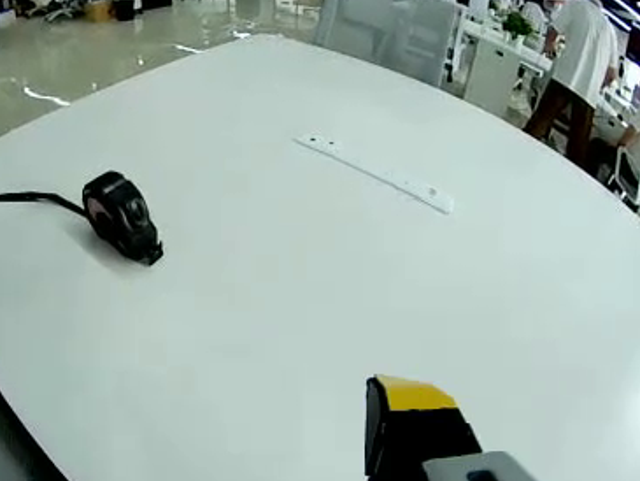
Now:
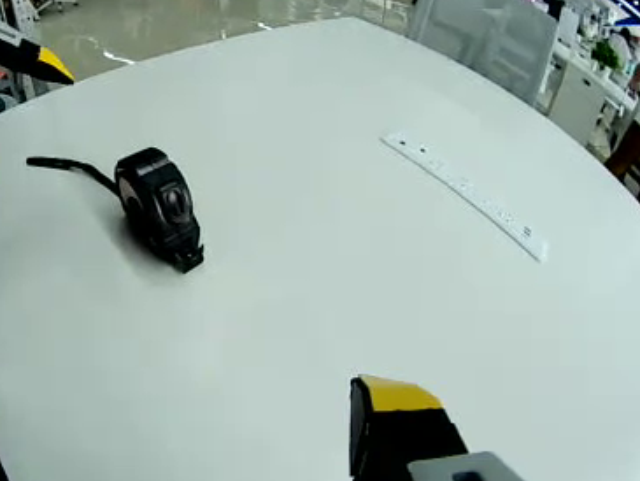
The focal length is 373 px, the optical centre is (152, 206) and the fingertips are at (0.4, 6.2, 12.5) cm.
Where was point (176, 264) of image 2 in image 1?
[142, 259]
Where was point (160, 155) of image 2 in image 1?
[118, 176]
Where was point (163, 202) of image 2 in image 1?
[127, 211]
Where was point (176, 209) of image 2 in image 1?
[137, 215]
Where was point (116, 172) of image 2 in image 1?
[84, 194]
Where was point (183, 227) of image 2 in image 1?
[144, 229]
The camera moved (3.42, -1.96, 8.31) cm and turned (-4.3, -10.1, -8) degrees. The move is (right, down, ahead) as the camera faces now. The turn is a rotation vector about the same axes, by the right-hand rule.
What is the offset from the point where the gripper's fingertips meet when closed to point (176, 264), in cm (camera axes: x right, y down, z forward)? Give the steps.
Match in image 1: (142, 259)
Lens distortion: small
With the camera's turn undone = (142, 259) rotated by (4.3, 10.1, 8) degrees = (202, 234)
Shift in y = 234 - 264 = -30 px
Pixels from centre = 234 - 206 = 28 px
Depth = (focal length · move down - pixels from centre · move ahead) / shift = (373 · (-1.96) - 28 · 8.31) / (-30) = (-731.08 - 232.68) / (-30) = -963.76 / (-30) = 32.1 cm
Right of the camera = (x - centre x) · depth / focal length = (176 - 152) · 32.1 / 373 = 2.1 cm
Down from the camera = (y - centre y) · depth / focal length = (264 - 206) · 32.1 / 373 = 5.0 cm
From the fingertips = (right, down, depth) - fingertips = (2.1, 5.0, 32.1) - (0.4, 6.2, 12.5) = (1.7, -1.2, 19.6) cm
Would the fingertips close on that exact spot? no
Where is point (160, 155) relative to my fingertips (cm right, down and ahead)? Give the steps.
Match in image 1: (118, 176)
Lens distortion: small
With the camera's turn undone = (118, 176) rotated by (4.3, 10.1, 8) degrees = (190, 148)
Shift in x = 190 - 160 = 30 px
Pixels from centre = 190 - 152 = 38 px
Depth = (focal length · move right - pixels from centre · move ahead) / shift = (373 · 3.42 - 38 · 8.31) / 30 = (1275.66 - 315.78) / 30 = 959.88 / 30 = 32.0 cm
Right of the camera = (x - centre x) · depth / focal length = (160 - 152) · 32.0 / 373 = 0.7 cm
Down from the camera = (y - centre y) · depth / focal length = (155 - 206) · 32.0 / 373 = -4.4 cm
From the fingertips = (right, down, depth) - fingertips = (0.7, -4.4, 32.0) - (0.4, 6.2, 12.5) = (0.3, -10.6, 19.5) cm
Would the fingertips close on that exact spot? no
